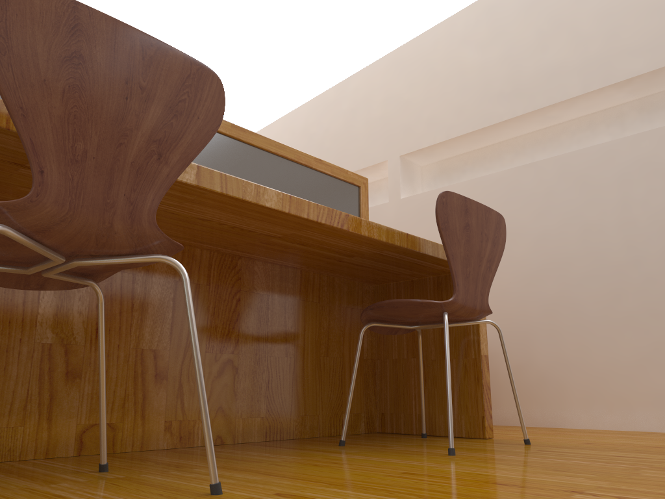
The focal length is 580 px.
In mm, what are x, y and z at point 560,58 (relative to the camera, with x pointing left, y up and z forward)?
(-1083, 905, 2733)

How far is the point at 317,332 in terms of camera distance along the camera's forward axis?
6.58 feet

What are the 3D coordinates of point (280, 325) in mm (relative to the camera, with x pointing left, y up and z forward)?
(171, -248, 1884)

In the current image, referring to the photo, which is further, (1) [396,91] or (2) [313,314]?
(1) [396,91]

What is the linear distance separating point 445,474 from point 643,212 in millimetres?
1776

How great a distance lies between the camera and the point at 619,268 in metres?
2.39

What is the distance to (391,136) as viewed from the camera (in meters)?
3.39

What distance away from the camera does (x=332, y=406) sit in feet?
6.56

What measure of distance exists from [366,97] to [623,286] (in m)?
1.92

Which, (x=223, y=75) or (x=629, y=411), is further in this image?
(x=223, y=75)

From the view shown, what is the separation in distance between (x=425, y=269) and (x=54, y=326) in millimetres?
1169

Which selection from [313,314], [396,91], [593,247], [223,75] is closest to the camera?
[313,314]

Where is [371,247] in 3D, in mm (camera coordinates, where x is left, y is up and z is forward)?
(-115, 5, 1687)

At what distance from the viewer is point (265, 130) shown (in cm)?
425

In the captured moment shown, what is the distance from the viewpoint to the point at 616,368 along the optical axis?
233cm

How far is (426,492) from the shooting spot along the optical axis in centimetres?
87

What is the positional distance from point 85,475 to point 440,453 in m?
0.81

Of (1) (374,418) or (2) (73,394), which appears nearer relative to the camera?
(2) (73,394)

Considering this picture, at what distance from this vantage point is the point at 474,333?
194 cm

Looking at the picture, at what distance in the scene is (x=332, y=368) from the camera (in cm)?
203

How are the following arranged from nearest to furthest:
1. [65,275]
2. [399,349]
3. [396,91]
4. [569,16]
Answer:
[65,275] < [399,349] < [569,16] < [396,91]

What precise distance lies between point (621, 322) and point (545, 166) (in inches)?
31.0

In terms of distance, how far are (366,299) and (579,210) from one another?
1.07 metres
